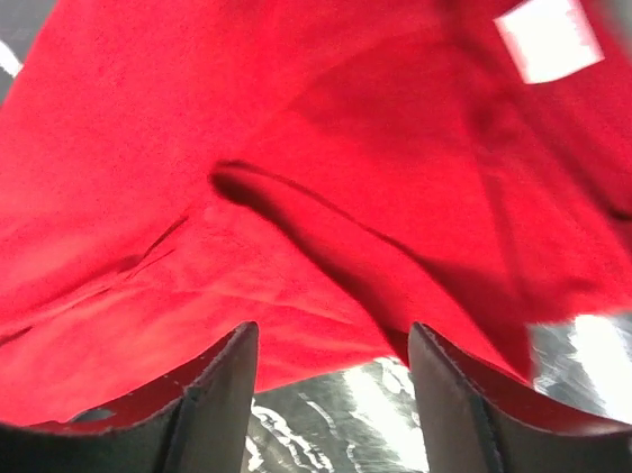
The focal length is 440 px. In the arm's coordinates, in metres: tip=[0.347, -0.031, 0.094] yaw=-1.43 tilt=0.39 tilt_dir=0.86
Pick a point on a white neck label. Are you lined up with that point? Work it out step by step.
White neck label: pixel (547, 39)
Where the gripper would land: (375, 230)
Error right in the image ~ 0.056 m
Error up in the image ~ 0.083 m
Image right, in the arm's axes = (cos(yaw), sin(yaw)) = (cos(-1.43), sin(-1.43)) = (0.140, -0.990)
Image up, in the arm's axes = (-sin(yaw), cos(yaw)) = (0.990, 0.140)
Move = error right * image right + error up * image up = 0.056 * (0.140, -0.990) + 0.083 * (0.990, 0.140) = (0.090, -0.044) m
Goal = tip + move = (0.347, -0.031) + (0.090, -0.044) = (0.437, -0.075) m
Distance to move = sqrt(0.090**2 + (-0.044)**2) = 0.100 m
Lined up (within 0.02 m)? 0.100 >= 0.02, so no
